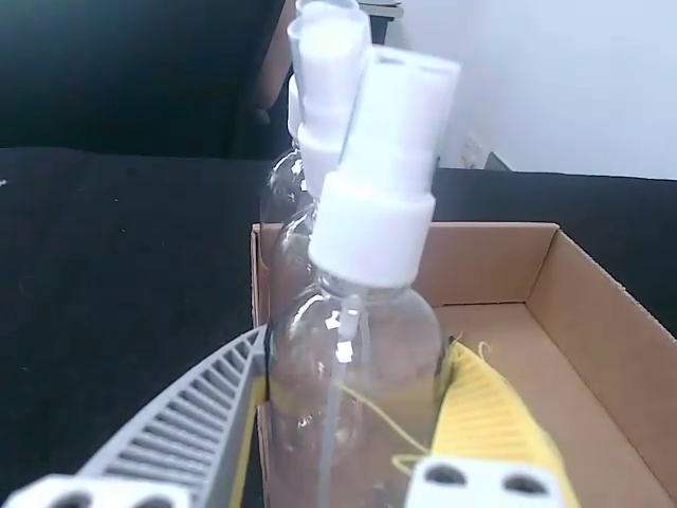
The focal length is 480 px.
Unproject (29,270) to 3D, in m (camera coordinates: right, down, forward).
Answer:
(-0.162, 0.012, 0.264)

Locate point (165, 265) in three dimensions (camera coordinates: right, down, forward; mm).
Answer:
(-94, 10, 281)

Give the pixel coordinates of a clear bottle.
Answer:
(350, 359)

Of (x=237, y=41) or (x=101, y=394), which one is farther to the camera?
(x=237, y=41)

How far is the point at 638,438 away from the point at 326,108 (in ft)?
0.677

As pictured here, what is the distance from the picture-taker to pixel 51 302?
247 mm

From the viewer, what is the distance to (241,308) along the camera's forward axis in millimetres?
260

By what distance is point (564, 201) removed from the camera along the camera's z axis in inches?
16.63

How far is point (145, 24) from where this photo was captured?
0.540m

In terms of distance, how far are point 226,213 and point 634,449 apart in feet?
0.868

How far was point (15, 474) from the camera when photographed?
17.4 centimetres

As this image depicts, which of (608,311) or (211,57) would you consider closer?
(608,311)

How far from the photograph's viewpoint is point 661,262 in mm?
358

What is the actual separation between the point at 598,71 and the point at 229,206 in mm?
863

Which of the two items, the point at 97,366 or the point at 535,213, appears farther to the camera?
the point at 535,213

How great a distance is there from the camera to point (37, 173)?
1.145 feet

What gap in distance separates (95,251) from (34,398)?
105mm

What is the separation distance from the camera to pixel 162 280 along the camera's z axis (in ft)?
0.884
